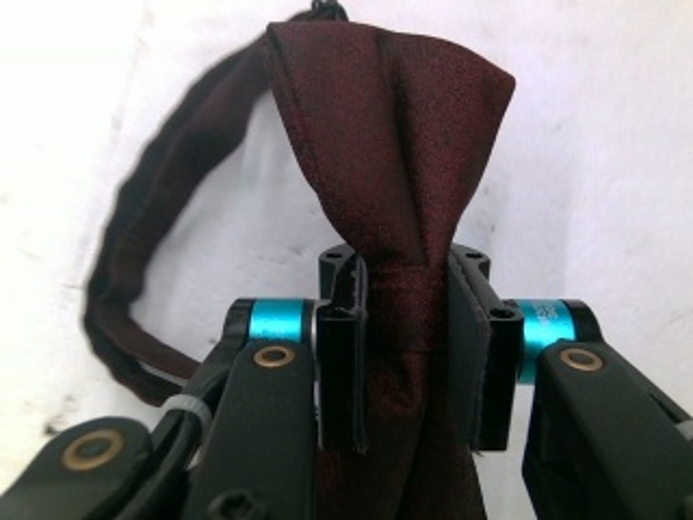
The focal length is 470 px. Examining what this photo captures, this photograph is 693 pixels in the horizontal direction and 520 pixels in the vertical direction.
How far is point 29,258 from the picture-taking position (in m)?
0.148

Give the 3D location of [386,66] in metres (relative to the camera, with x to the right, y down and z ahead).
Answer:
(0.008, -0.040, 0.098)

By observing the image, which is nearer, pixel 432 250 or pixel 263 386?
pixel 263 386

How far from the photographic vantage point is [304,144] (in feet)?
0.314

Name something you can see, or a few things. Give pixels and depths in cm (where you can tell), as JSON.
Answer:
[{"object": "looped neck strap", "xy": [128, 269], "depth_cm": 14.1}, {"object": "dark red bow tie", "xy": [388, 139]}]

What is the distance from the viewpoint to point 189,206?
147 millimetres

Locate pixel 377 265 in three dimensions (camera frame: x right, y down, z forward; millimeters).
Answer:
(7, 1, 101)

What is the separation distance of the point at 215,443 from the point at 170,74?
13.9 cm

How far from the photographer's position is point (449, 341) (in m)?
0.099

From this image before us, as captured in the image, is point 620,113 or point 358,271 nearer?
point 358,271

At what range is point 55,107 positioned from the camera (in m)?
0.158

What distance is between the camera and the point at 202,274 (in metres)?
0.143

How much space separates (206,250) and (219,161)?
0.093 ft

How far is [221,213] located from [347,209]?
63mm

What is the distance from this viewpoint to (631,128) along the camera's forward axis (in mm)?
141

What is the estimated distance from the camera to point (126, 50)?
160 millimetres

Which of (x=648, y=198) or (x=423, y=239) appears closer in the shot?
(x=423, y=239)
